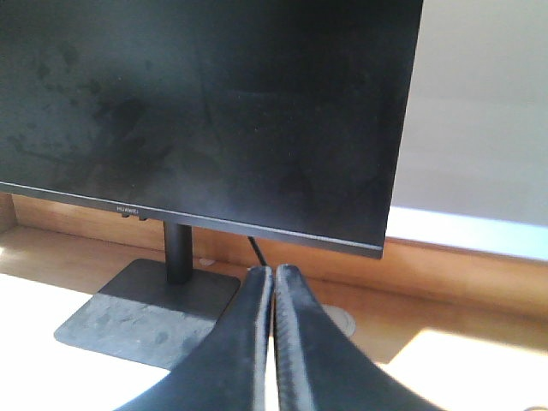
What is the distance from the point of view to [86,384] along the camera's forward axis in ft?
1.429

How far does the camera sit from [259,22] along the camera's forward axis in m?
0.364

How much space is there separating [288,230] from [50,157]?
27.4cm

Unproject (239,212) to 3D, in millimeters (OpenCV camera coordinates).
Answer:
(-37, 19, 429)

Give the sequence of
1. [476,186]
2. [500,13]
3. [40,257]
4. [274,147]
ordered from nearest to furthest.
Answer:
[274,147], [500,13], [476,186], [40,257]

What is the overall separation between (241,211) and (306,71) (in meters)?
0.151

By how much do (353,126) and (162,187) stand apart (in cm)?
20.7

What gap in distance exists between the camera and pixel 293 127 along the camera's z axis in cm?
38.5

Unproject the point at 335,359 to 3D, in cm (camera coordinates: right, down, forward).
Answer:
(0.9, 2.6, 6.7)

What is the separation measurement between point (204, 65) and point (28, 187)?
263 millimetres

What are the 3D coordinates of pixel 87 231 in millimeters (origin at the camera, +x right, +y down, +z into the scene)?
(-318, 63, 719)

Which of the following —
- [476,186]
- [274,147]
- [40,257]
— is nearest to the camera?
[274,147]

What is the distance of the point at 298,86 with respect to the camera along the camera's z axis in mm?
372

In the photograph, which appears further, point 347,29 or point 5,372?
point 5,372

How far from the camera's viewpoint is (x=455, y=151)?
553 mm

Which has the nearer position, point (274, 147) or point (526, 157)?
point (274, 147)

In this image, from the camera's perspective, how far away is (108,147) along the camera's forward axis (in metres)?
0.443

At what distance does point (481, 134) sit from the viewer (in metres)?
0.540

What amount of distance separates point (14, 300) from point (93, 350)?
0.551 feet

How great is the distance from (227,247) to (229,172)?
10.52 inches

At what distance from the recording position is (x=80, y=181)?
46.7 centimetres

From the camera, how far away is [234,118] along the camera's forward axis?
397 millimetres
